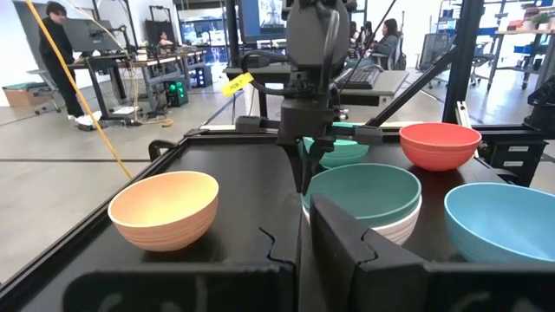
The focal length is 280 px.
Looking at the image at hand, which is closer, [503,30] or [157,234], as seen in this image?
[157,234]

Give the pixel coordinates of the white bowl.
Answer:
(403, 223)

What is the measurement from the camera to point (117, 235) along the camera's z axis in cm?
44.7

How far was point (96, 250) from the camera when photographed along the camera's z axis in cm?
41.7

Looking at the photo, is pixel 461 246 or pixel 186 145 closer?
pixel 461 246

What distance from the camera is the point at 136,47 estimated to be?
420.6cm

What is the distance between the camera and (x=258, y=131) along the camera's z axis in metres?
0.371

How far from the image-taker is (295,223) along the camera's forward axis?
0.255 feet

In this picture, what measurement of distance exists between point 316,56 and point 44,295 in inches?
16.86

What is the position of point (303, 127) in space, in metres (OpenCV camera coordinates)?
(0.025, -0.033, 0.302)

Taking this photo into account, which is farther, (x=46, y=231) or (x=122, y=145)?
(x=122, y=145)

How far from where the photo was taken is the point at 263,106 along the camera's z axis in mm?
1857

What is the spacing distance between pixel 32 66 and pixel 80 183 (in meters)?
3.956

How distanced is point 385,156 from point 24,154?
417.5cm

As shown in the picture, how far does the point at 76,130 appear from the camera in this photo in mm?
4093

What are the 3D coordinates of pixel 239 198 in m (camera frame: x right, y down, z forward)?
(-0.075, 0.076, 0.528)

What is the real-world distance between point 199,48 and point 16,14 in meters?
2.952

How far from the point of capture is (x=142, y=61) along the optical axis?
4.139 metres
